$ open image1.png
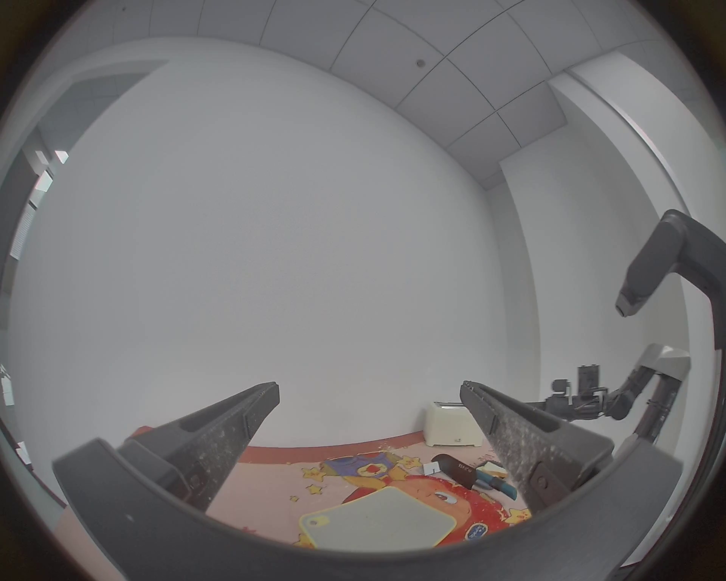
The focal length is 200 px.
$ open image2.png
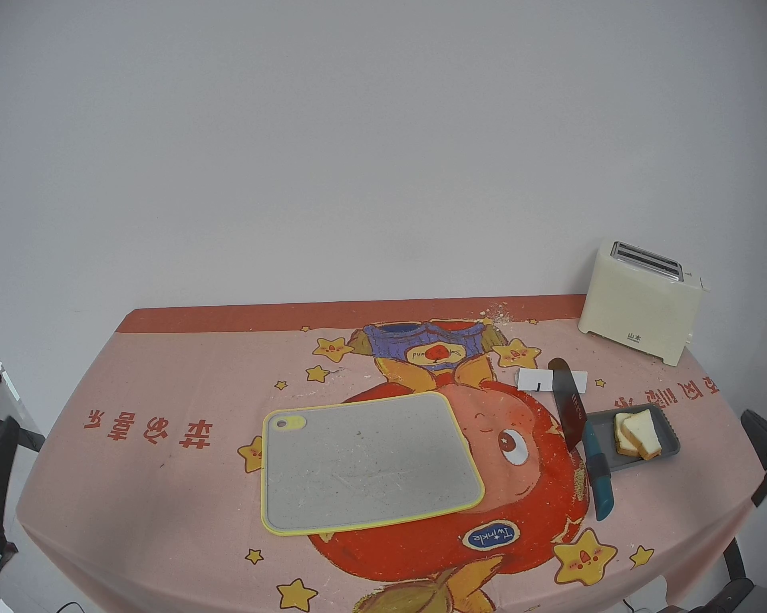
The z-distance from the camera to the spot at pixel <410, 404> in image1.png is 78.0 cm.
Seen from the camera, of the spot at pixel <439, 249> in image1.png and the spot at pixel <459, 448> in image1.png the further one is the spot at pixel <439, 249> in image1.png.
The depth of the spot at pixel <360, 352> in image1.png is 72.3 cm.
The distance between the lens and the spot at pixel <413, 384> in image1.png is 81.1 cm.
